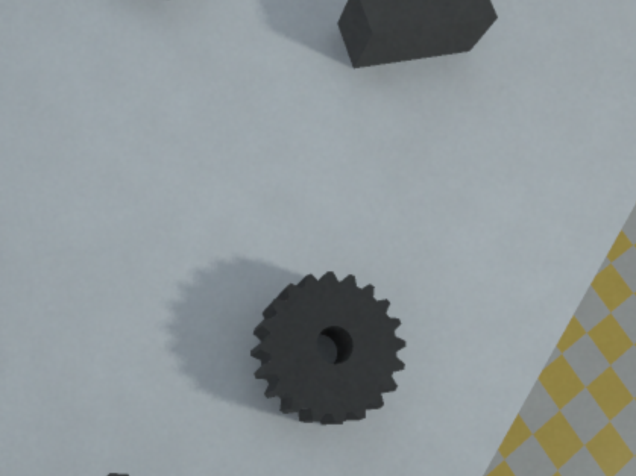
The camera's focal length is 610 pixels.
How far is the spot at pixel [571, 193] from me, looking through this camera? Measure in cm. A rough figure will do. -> 26
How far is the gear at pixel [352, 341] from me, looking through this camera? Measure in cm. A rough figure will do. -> 20
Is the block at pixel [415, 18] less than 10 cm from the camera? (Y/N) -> N.
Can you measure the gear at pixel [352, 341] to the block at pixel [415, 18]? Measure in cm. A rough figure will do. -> 13
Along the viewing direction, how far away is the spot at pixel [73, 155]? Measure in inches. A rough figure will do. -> 8
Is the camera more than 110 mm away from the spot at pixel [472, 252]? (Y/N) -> Y.
